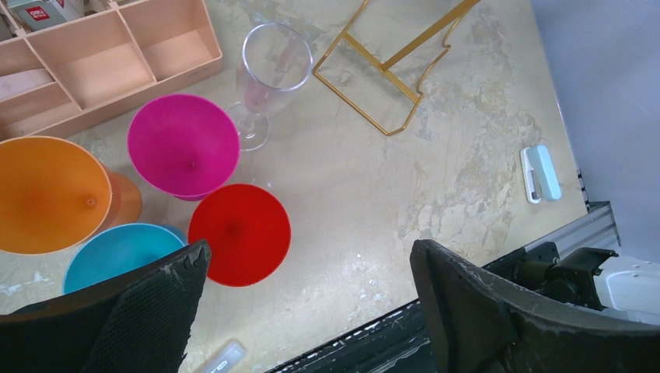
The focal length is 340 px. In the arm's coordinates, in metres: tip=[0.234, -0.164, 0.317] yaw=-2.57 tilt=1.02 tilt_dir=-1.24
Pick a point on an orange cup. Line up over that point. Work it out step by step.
Orange cup: pixel (67, 198)
Going straight down, the gripper lands at: (260, 241)
Offset right in the image ≈ -0.168 m
Offset up in the image ≈ 0.038 m
Image right, in the arm's axes = (cos(yaw), sin(yaw)) = (cos(-2.57), sin(-2.57)) = (-0.841, -0.541)
Image up, in the arm's axes = (-sin(yaw), cos(yaw)) = (0.541, -0.841)
Move = offset right * image right + offset up * image up = -0.168 * (-0.841, -0.541) + 0.038 * (0.541, -0.841) = (0.162, 0.059) m
New position = tip + move = (0.234, -0.164) + (0.162, 0.059) = (0.396, -0.105) m
Length of the move = sqrt(0.162^2 + 0.059^2) = 0.172 m
Lined up before the move (within 0.02 m)? 0.172 >= 0.02, so no
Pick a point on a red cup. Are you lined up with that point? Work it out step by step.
Red cup: pixel (239, 221)
Going straight down, the gripper lands at: (260, 241)
Offset right in the image ≈ -0.018 m
Offset up in the image ≈ 0.018 m
Image right, in the arm's axes = (cos(yaw), sin(yaw)) = (cos(-2.57), sin(-2.57)) = (-0.841, -0.541)
Image up, in the arm's axes = (-sin(yaw), cos(yaw)) = (0.541, -0.841)
Move = offset right * image right + offset up * image up = -0.018 * (-0.841, -0.541) + 0.018 * (0.541, -0.841) = (0.025, -0.005) m
New position = tip + move = (0.234, -0.164) + (0.025, -0.005) = (0.259, -0.169) m
Length of the move = sqrt(0.025^2 + (-0.005)^2) = 0.025 m
Lined up (within 0.02 m)? 0.025 >= 0.02, so no
